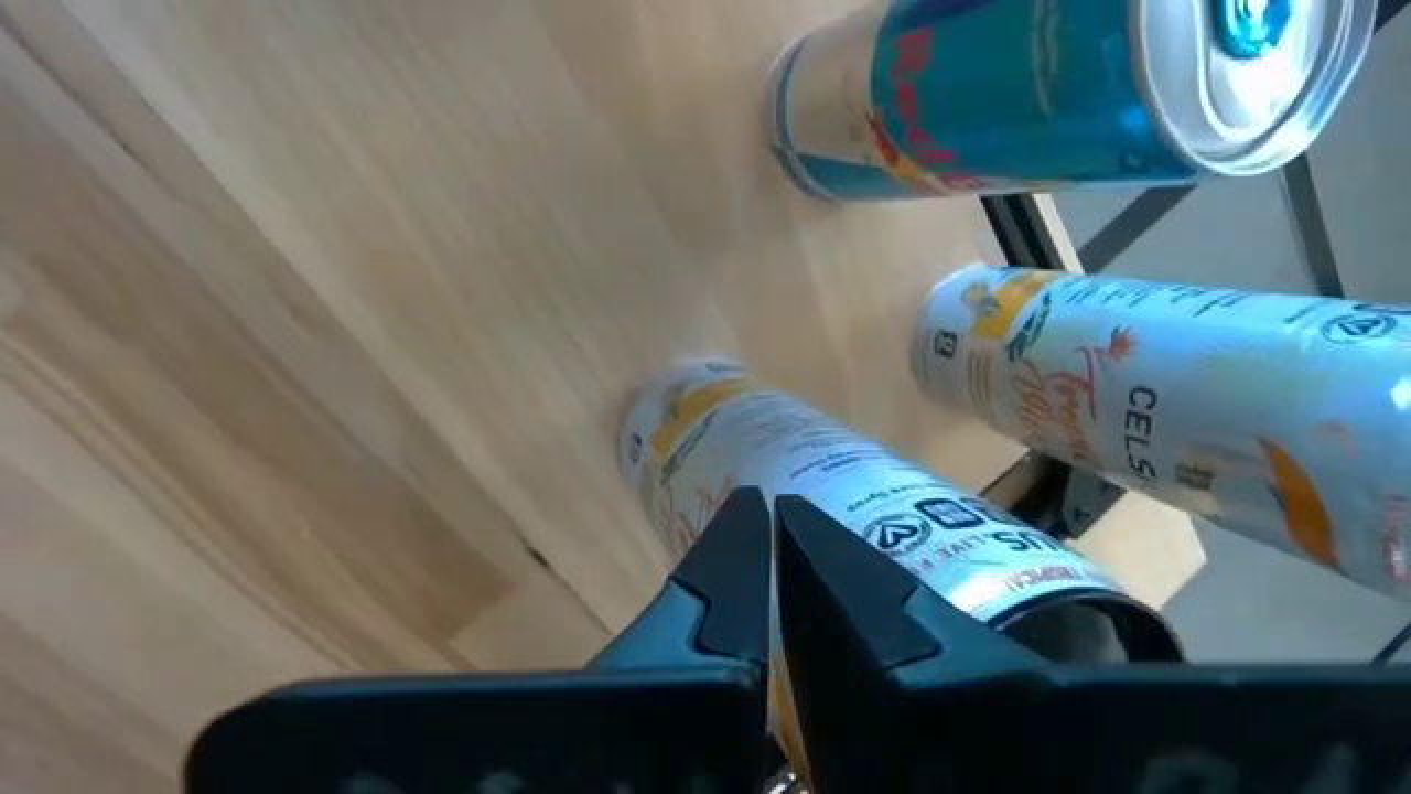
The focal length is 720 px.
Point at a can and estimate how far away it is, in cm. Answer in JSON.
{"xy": [942, 98], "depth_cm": 14.6}
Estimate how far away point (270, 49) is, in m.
0.179
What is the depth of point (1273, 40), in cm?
11.3
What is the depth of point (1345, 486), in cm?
13.1
